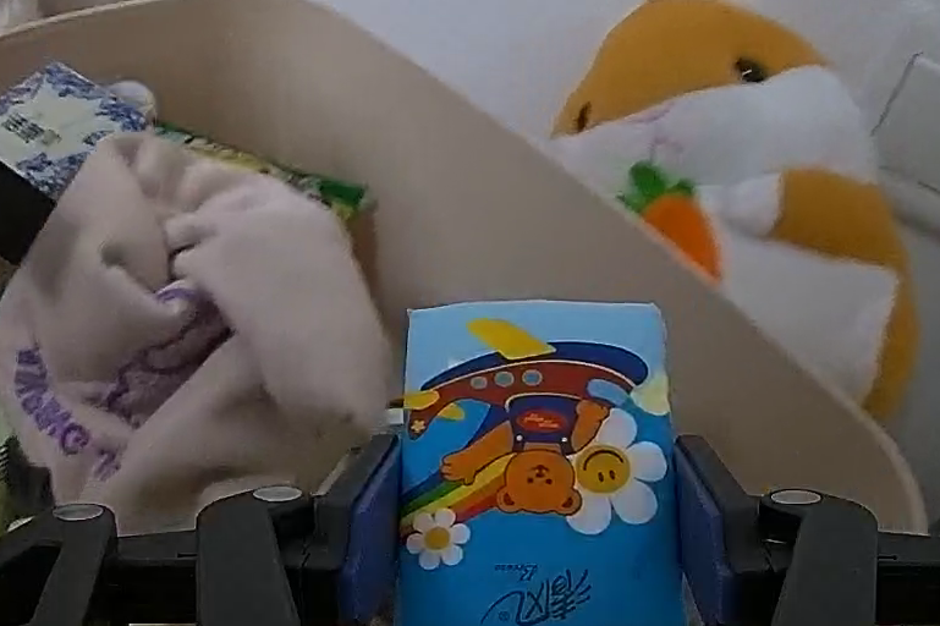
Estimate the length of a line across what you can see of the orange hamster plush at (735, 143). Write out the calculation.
Actual size ≈ 13.9 cm
Edges: (606, 36), (913, 292)
Size in pixels = √((913 - 606)² + (292 - 36)²) = 400 px
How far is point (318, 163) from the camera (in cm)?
33.3
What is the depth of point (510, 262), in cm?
28.9
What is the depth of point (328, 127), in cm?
32.5
